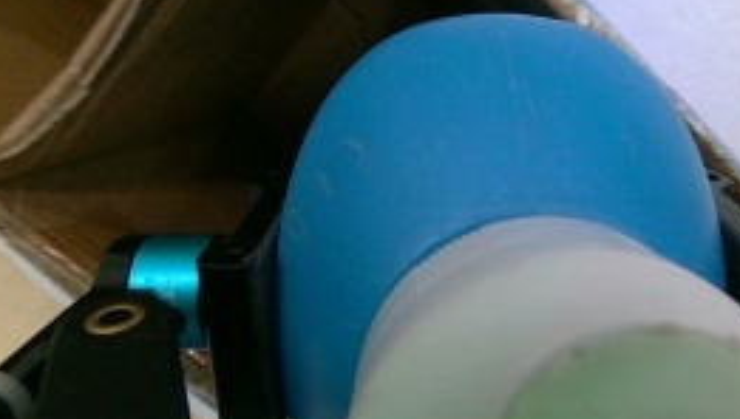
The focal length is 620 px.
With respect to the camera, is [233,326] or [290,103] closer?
[233,326]

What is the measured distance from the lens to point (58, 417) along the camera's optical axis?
62mm

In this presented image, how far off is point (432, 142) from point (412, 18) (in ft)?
0.61

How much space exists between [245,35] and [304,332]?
120 mm

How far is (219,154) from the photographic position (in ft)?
0.73

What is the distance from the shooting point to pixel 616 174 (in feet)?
0.26

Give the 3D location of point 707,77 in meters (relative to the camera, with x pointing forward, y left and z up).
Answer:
(0.247, -0.144, 0.056)

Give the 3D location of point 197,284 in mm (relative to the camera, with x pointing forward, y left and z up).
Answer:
(86, 23, -10)

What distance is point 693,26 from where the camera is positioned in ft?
0.80

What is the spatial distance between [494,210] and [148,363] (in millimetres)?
43

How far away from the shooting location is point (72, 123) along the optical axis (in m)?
0.12

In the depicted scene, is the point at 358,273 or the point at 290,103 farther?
the point at 290,103

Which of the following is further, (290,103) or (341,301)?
(290,103)

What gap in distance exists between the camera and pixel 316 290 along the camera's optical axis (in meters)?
0.08

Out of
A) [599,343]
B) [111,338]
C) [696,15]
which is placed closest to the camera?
[599,343]

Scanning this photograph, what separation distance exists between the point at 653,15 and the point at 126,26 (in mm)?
218

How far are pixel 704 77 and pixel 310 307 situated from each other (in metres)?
0.23

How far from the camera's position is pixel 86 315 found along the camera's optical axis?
0.08 m

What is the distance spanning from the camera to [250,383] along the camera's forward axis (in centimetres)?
8.7

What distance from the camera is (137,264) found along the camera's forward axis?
8.8 centimetres

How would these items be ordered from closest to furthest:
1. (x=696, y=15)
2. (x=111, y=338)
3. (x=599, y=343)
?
1. (x=599, y=343)
2. (x=111, y=338)
3. (x=696, y=15)

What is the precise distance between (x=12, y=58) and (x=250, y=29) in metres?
0.06

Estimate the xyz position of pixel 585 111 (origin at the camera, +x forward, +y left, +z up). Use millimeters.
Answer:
(81, -29, 13)
